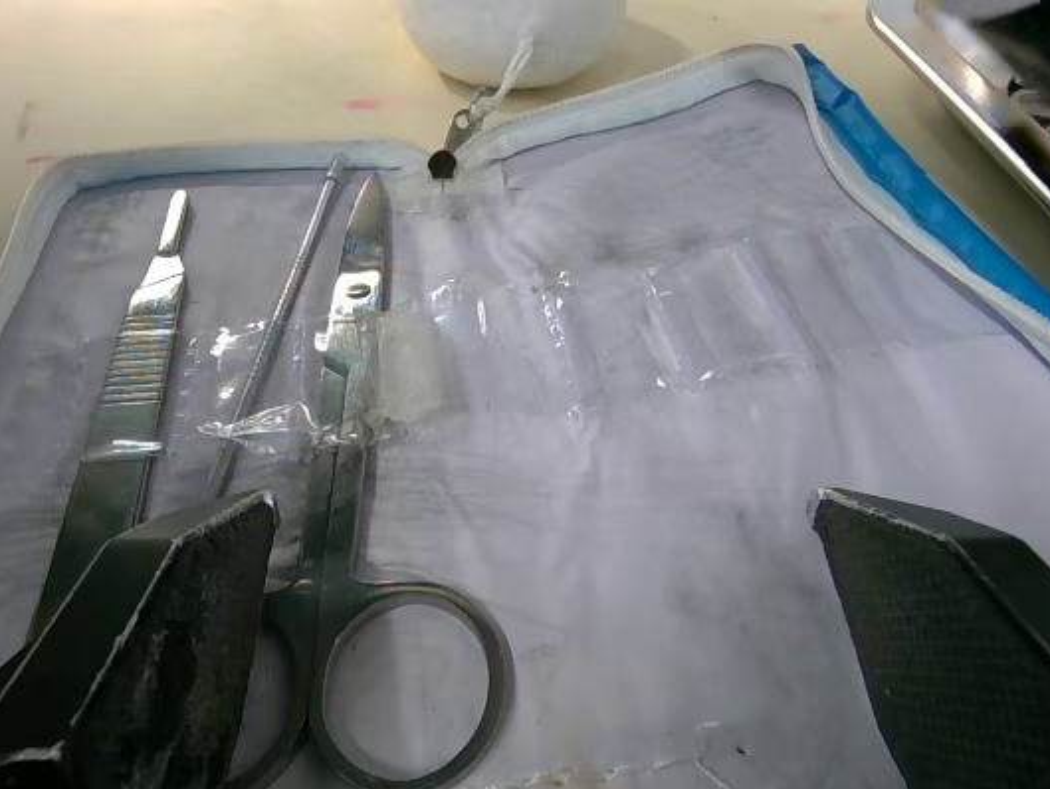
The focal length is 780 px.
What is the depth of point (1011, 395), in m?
0.12
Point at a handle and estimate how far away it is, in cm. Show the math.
Pixel: (375, 599)
Edge pixels: (315, 678), (506, 704)
Size in pixels = sqrt((506 - 315)^2 + (704 - 678)^2) = 193 px
Real size: about 2.3 cm
Distance = focal length * real size / size in pixels = 780 * 2.3 / 193 = 9.3 cm
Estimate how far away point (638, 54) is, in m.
0.20
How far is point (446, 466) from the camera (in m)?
0.12
